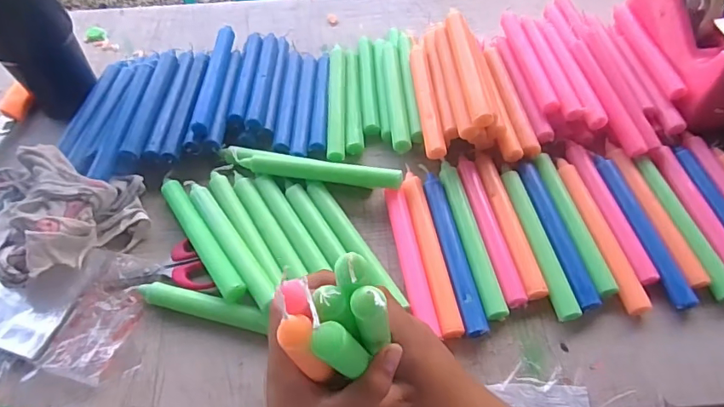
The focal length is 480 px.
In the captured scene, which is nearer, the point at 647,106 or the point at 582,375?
the point at 582,375

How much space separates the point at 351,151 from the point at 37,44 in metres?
0.346

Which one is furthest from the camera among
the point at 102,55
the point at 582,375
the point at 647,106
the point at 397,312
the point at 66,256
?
the point at 102,55

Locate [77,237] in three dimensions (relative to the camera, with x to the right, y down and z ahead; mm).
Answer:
(-252, 30, 430)

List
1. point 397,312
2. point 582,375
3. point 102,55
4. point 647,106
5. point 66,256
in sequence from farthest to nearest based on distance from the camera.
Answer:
1. point 102,55
2. point 647,106
3. point 66,256
4. point 582,375
5. point 397,312

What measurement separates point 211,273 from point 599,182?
37.0 cm

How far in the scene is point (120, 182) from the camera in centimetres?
47.6

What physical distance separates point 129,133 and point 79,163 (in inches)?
2.16

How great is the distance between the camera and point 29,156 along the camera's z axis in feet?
1.503

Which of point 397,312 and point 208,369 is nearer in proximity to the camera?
point 397,312

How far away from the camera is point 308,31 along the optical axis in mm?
643

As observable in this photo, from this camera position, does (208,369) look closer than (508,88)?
Yes

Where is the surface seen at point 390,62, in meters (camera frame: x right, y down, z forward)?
(0.034, -0.166, 0.563)

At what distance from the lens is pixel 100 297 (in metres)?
0.419

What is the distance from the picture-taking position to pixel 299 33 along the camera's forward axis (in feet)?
2.105

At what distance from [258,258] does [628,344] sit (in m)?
0.317

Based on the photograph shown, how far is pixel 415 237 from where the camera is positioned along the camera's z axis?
17.28 inches

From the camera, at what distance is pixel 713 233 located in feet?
1.404

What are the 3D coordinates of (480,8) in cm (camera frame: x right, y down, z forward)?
(16.1, -26.4, 64.4)

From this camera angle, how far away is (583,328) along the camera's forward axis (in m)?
0.402

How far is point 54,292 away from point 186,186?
0.143 metres

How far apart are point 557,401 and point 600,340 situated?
0.066m

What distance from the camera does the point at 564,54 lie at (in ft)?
1.711
